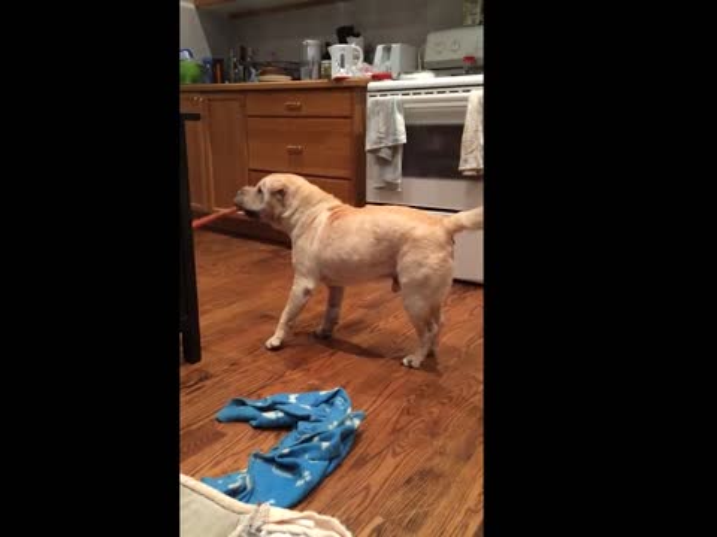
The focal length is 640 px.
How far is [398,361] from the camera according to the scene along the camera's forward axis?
6.24 feet

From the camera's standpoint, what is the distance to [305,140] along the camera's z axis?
3.26 meters

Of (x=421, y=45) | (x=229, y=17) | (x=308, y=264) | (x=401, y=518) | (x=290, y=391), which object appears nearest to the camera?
(x=401, y=518)

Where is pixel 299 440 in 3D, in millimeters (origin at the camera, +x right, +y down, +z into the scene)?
(-125, 365, 1349)

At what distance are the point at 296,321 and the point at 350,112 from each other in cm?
122

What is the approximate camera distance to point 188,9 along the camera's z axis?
425 centimetres

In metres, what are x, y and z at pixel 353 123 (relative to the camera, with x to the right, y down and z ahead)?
(-0.02, -0.69, 3.05)

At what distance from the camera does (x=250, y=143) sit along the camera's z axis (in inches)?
140

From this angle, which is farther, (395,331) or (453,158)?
(453,158)

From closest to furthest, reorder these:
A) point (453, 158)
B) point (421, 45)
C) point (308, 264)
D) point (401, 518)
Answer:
point (401, 518), point (308, 264), point (453, 158), point (421, 45)

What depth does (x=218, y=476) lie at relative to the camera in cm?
126

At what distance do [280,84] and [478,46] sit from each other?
101 cm

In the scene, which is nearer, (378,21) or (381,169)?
(381,169)

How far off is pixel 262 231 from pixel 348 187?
81cm

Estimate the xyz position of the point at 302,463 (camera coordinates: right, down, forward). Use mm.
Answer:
(-111, 387, 1270)

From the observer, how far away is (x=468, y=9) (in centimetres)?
325

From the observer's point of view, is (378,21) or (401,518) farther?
(378,21)

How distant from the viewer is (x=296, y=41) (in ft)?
13.6

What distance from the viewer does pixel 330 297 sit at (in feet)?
6.95

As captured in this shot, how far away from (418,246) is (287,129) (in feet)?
5.87

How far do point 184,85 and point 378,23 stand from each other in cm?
121

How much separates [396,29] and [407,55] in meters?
0.31

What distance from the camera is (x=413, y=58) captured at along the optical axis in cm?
351
